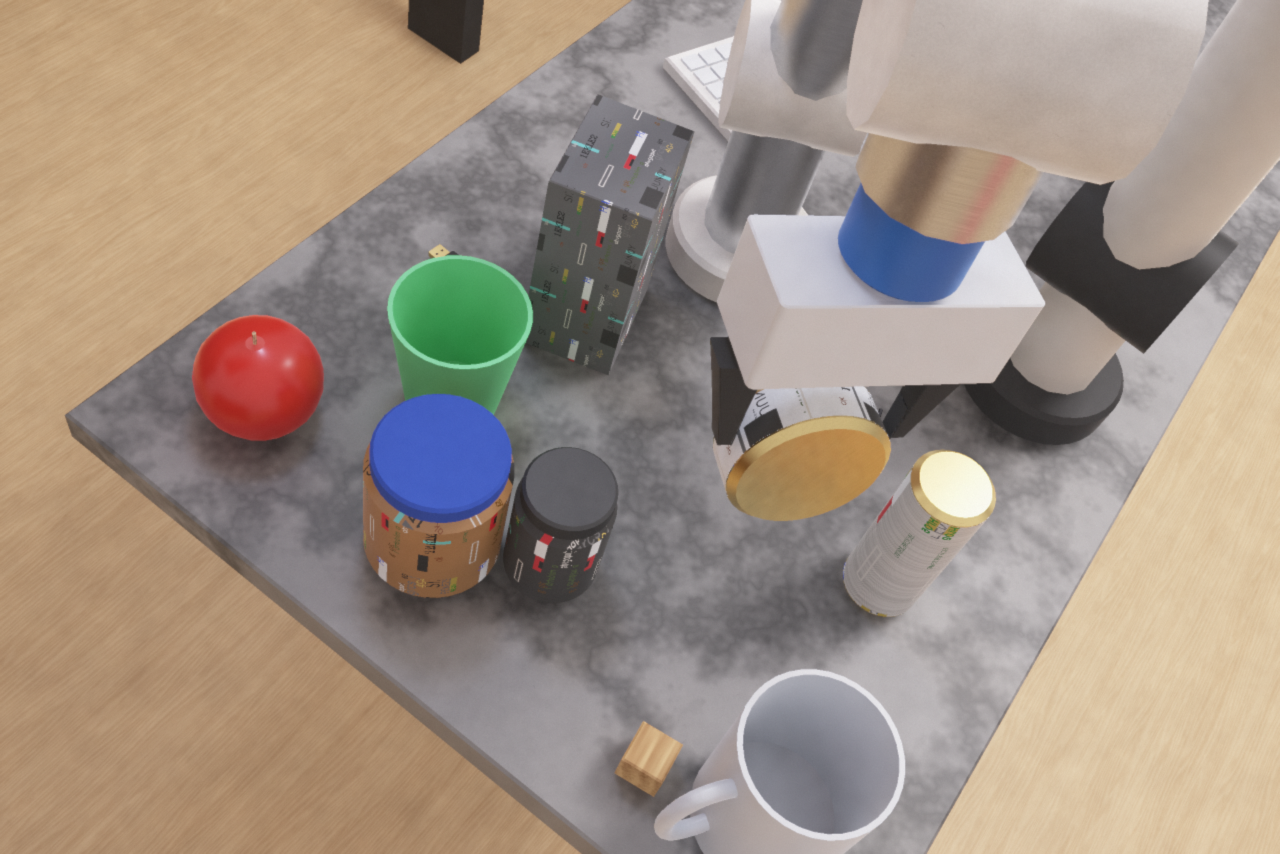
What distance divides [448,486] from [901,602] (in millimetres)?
310

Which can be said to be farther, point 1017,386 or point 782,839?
point 1017,386

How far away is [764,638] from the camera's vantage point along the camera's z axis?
2.618 feet

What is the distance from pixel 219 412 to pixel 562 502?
8.97 inches

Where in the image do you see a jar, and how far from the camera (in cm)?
(436, 494), 68.7 cm

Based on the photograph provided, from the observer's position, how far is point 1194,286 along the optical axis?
785 mm

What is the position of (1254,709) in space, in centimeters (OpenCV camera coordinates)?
(84.5, 38.8, 168.9)

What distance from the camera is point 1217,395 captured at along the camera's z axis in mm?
2004

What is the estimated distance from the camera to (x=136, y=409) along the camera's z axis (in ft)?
2.638

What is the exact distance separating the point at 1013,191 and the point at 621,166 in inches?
14.26

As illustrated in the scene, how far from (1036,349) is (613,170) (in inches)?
13.65

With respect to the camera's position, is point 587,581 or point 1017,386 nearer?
point 587,581

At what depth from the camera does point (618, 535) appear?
2.689 ft

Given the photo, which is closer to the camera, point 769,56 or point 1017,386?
point 769,56

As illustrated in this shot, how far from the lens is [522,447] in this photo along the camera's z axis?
84.3 centimetres

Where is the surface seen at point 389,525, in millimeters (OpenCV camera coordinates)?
(-143, 56, 703)

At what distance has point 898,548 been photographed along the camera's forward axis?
0.755 m

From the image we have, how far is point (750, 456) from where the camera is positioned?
588 mm
